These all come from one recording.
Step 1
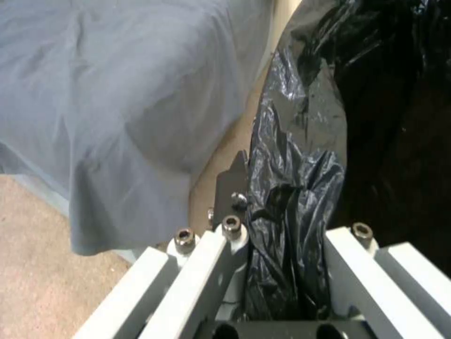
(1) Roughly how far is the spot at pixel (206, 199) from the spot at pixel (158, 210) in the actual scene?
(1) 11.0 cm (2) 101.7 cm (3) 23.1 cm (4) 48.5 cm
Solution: (3)
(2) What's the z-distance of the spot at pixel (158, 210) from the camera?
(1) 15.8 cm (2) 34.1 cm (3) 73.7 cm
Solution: (2)
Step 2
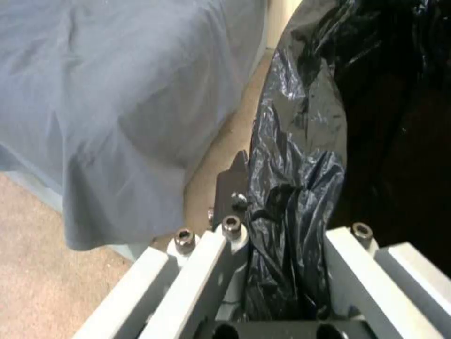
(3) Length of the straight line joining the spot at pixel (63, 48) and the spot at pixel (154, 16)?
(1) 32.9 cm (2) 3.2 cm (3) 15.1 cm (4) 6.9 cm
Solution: (3)
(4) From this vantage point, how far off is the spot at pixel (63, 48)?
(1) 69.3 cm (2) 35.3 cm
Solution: (2)
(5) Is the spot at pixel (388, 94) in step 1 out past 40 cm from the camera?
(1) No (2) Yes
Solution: (1)
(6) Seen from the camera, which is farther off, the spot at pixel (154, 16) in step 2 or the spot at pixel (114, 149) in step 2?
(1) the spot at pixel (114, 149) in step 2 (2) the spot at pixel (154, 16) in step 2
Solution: (2)
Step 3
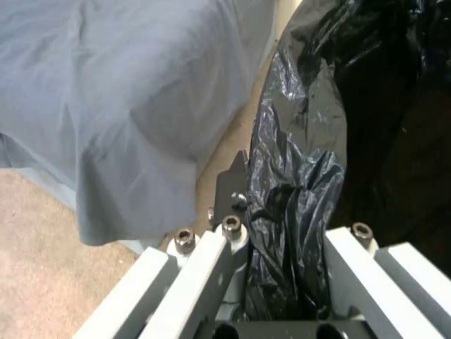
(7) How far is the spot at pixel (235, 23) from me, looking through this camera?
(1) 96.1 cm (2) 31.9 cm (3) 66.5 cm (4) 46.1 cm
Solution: (4)
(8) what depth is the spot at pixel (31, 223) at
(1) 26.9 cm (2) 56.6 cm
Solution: (2)
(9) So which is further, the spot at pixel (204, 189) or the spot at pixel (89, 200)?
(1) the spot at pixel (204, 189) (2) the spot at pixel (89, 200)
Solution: (1)
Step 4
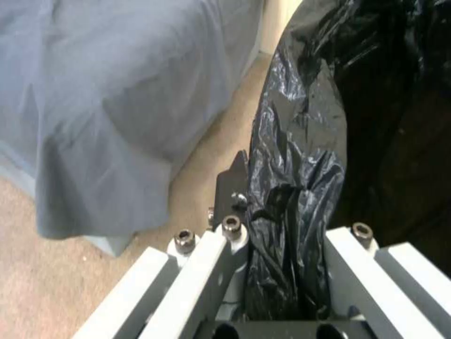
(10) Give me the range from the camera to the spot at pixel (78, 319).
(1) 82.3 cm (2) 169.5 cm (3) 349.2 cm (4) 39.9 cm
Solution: (4)
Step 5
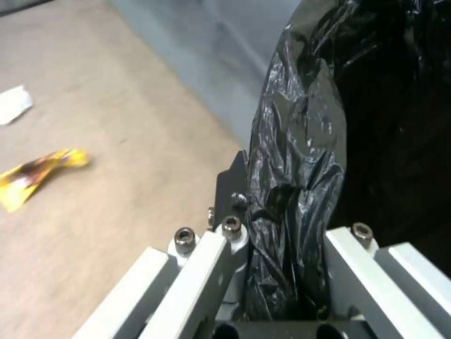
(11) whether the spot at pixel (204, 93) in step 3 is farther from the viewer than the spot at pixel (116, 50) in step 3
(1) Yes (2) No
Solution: (1)
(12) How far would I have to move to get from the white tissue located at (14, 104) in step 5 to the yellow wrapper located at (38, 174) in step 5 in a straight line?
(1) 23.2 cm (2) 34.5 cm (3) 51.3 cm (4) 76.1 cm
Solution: (2)
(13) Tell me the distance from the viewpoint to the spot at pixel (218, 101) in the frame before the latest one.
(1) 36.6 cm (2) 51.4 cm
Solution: (2)
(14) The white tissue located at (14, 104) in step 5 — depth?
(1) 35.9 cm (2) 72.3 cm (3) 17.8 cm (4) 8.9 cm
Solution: (2)
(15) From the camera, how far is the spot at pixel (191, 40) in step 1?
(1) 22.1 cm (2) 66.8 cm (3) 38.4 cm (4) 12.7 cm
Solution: (3)
